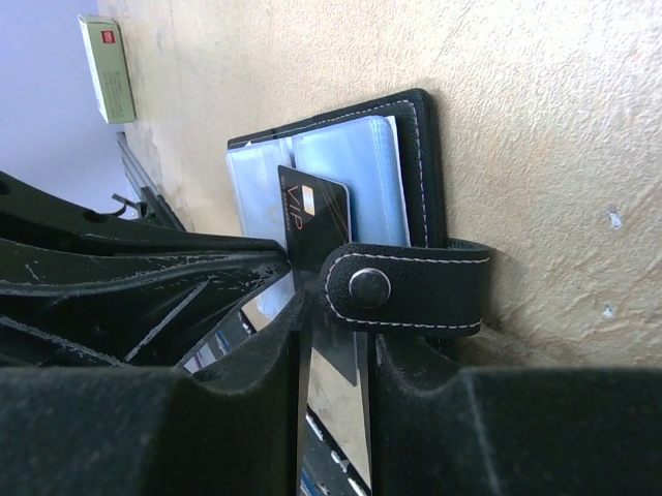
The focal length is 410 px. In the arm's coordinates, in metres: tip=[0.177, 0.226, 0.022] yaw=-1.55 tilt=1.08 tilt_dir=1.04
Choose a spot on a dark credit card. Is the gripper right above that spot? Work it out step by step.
Dark credit card: at (316, 202)
Spot straight below the gripper: (368, 286)
Offset right in the picture ≈ -0.014 m
Offset up in the picture ≈ 0.032 m
Picture right, in the arm's axes = (cos(yaw), sin(yaw)) = (cos(-1.55), sin(-1.55)) = (0.021, -1.000)
Picture up, in the arm's axes = (-sin(yaw), cos(yaw)) = (1.000, 0.021)
Move = offset right × picture right + offset up × picture up = -0.014 × (0.021, -1.000) + 0.032 × (1.000, 0.021) = (0.032, 0.015) m
Goal = tip + move = (0.177, 0.226) + (0.032, 0.015) = (0.209, 0.241) m
Length of the move = √(0.032² + 0.015²) = 0.035 m
Lined up (within 0.02 m)? 0.035 ≥ 0.02, so no
